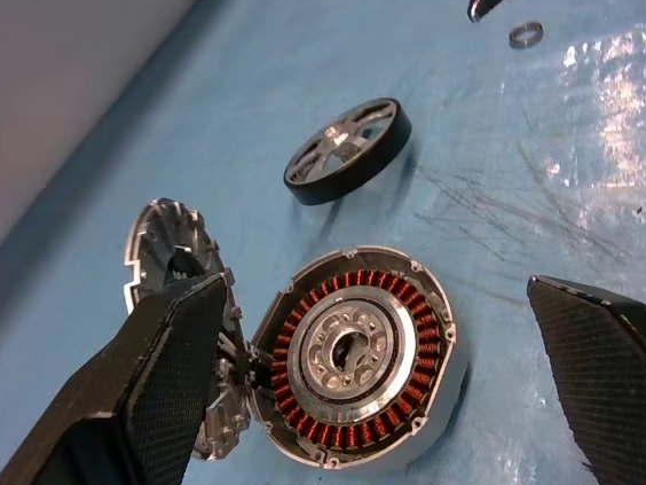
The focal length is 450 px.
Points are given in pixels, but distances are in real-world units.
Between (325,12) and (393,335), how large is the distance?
0.370 meters

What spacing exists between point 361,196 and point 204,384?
0.184 meters

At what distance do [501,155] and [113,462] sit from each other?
218 millimetres

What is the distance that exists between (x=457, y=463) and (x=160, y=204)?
0.443 ft

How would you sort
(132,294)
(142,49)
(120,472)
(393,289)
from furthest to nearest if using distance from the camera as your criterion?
(142,49) > (393,289) > (132,294) > (120,472)

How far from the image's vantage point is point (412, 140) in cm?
26.8

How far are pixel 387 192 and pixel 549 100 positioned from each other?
0.099 meters

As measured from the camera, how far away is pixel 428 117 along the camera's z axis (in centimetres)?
27.4

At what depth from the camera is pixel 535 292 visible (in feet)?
0.333

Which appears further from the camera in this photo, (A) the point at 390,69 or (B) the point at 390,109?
(A) the point at 390,69

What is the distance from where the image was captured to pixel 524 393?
16.1cm

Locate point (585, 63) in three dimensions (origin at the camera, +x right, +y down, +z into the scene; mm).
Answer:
(144, -98, 239)

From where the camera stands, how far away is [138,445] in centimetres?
6.4

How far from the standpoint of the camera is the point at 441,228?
0.219 meters

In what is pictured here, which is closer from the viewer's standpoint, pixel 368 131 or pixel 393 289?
pixel 393 289

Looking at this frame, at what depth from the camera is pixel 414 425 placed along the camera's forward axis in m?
0.151

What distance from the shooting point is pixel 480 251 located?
202 millimetres

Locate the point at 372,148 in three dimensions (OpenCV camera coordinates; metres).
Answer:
(0.026, -0.049, 0.237)

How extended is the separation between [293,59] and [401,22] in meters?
0.102

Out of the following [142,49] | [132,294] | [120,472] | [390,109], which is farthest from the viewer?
[142,49]

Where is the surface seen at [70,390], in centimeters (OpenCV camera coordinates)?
(-3.6, 2.1, 6.5)

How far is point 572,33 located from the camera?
0.848 feet

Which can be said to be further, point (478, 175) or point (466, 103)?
point (466, 103)
